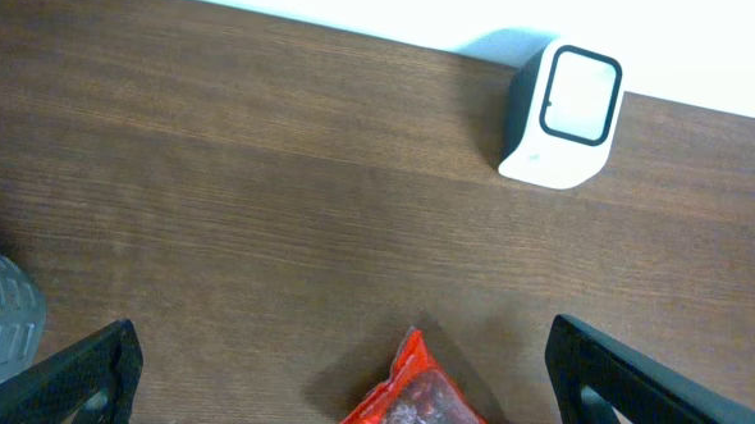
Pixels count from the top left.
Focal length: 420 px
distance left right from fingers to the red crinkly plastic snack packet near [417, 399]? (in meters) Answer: Right by 0.056 m
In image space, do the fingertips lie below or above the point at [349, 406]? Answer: Above
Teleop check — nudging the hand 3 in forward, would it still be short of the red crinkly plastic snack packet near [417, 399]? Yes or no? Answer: Yes
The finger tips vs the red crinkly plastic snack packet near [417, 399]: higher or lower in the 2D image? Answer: Higher
